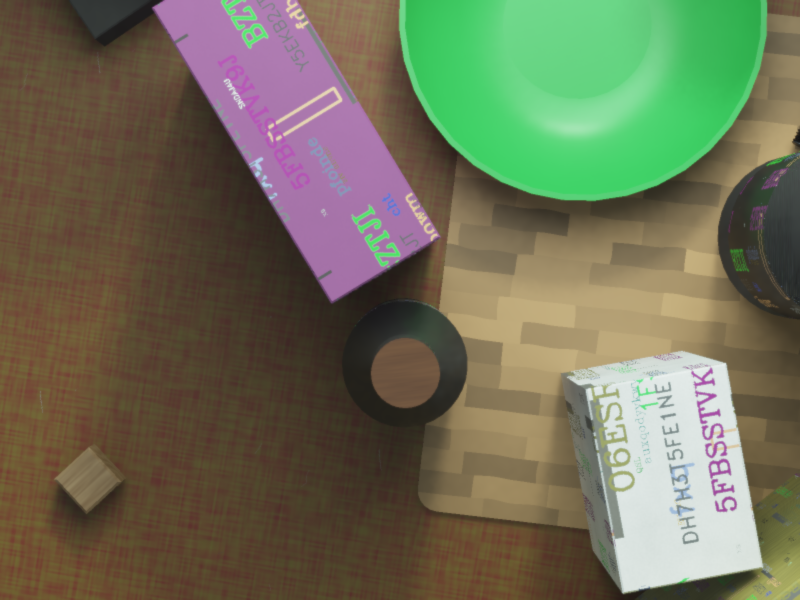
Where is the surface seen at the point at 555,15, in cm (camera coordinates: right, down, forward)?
(8.3, -15.2, 121.7)

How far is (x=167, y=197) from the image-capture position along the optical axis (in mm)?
1225

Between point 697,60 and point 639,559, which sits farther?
point 697,60

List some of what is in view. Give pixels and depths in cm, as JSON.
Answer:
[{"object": "cube", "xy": [90, 478], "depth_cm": 120.1}]

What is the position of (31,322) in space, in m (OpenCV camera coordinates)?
(-0.198, 0.012, 1.226)

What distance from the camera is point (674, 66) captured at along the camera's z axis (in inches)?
47.80

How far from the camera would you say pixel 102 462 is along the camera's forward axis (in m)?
1.202

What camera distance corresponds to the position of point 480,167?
1.179 meters

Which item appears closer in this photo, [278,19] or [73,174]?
[278,19]

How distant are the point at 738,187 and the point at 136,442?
0.349 metres

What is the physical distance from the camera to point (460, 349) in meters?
1.078

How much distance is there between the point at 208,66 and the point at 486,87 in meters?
0.240

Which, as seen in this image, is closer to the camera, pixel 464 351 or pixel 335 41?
pixel 464 351

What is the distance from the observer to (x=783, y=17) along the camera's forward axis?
1221mm

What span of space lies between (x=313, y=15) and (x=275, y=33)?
215mm

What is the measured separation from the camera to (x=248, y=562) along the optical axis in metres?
1.227

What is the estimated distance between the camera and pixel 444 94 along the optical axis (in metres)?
1.196

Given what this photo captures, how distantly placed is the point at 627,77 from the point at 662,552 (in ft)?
0.932
